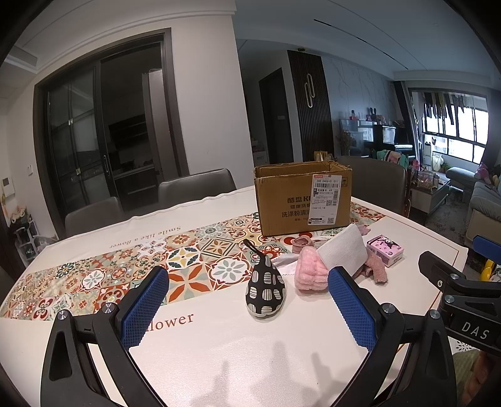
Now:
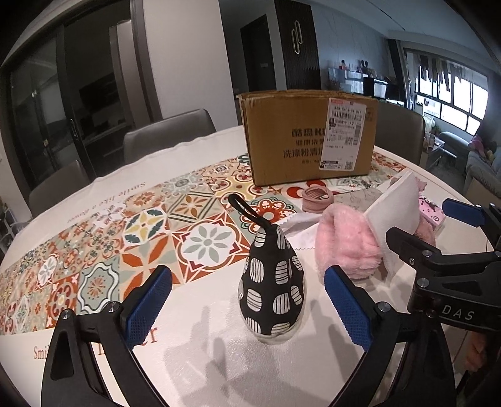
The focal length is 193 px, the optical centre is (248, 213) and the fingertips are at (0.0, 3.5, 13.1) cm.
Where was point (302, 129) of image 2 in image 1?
[294, 197]
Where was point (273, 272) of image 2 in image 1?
[262, 277]
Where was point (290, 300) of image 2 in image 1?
[272, 295]
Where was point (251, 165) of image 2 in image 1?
[260, 221]
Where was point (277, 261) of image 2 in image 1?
[264, 272]
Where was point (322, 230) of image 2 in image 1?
[299, 263]
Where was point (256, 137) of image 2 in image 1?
[263, 203]
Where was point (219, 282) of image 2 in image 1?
[234, 291]
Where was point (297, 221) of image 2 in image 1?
[285, 258]
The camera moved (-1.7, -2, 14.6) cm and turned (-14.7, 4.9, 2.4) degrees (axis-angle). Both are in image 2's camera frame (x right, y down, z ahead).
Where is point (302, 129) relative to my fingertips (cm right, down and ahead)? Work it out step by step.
Same point in image 1: (294, 197)
Lens distortion: too large to triangulate
Depth ≈ 26.2 cm
Right of the camera ≈ 8.2 cm
Down from the camera ≈ -12.5 cm
Offset = (right, down, depth) - fingertips = (8.2, -12.5, 26.2) - (0.0, 3.5, 13.1) = (8.2, -16.0, 13.1) cm
If I closed now, would that point be between the fingertips? no
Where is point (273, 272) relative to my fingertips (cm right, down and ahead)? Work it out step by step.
Same point in image 1: (262, 277)
Lens distortion: small
Corrected for the turn = (262, 277) rotated by (14.7, -4.9, -2.4) degrees = (247, 225)
Disparity in y = 225 - 272 = -47 px
Pixels from centre = 225 - 213 = 12 px
Depth = (focal length * move down - pixels from centre * move ahead) / disparity = (193 * (-2) - 12 * 14.6) / (-47) = (-386 - 175.2) / (-47) = -561.2 / (-47) = 11.9 cm
Right of the camera ≈ 1.6 cm
Down from the camera ≈ 3.8 cm
Offset = (right, down, depth) - fingertips = (1.6, 3.8, 11.9) - (0.0, 3.5, 13.1) = (1.6, 0.3, -1.2) cm
If I closed now, would that point be between the fingertips? yes
